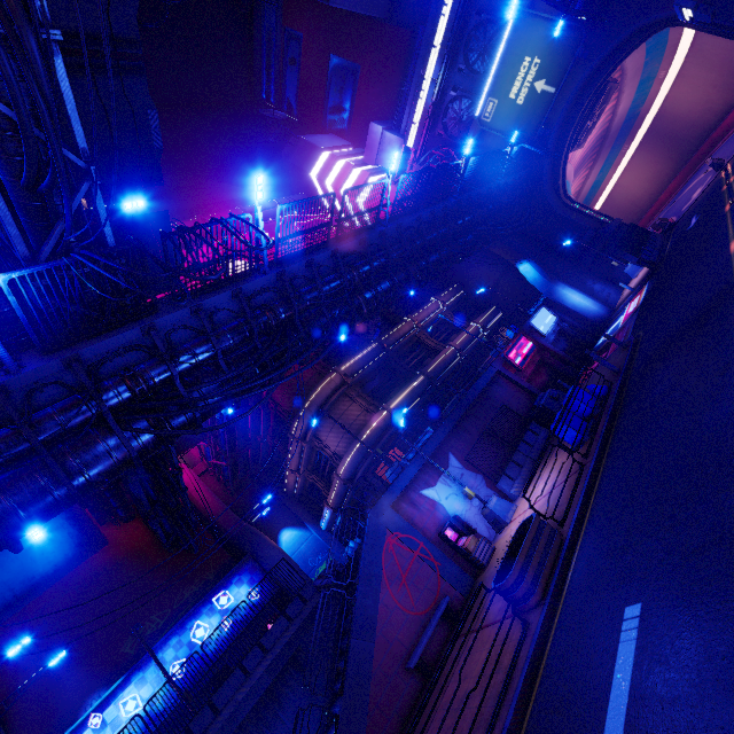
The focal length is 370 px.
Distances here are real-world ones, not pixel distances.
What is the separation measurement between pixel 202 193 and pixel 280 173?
21.6 meters

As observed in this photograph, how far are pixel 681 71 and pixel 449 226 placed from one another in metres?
36.2

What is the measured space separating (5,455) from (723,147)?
57.7 m

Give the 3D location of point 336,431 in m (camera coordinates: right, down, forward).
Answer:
(-2.17, 4.62, 26.17)

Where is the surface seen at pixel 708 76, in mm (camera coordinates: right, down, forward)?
(32713, -27875, 35188)

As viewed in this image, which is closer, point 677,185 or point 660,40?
point 660,40

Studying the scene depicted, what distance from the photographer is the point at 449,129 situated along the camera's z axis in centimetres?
3700

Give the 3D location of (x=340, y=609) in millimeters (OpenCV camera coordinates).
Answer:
(-1318, 11866, 17953)

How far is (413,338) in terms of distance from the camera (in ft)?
109

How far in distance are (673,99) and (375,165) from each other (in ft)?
110

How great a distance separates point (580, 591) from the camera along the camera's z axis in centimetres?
754

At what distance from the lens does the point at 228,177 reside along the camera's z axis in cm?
6012

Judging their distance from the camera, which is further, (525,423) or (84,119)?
(525,423)

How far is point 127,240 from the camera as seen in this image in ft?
29.4

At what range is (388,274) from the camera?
19031mm

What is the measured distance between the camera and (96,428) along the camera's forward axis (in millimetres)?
10133

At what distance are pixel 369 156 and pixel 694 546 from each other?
4606 cm

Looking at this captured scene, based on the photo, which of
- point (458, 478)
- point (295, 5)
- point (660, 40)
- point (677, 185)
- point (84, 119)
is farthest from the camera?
point (677, 185)

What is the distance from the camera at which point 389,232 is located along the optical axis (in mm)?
18484

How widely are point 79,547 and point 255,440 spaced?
1340 centimetres

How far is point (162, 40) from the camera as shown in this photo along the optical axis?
52.1 meters

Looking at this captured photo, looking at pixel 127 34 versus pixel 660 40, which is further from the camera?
pixel 660 40

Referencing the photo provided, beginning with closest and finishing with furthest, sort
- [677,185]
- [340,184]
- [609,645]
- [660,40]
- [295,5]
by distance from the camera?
[609,645], [660,40], [340,184], [295,5], [677,185]
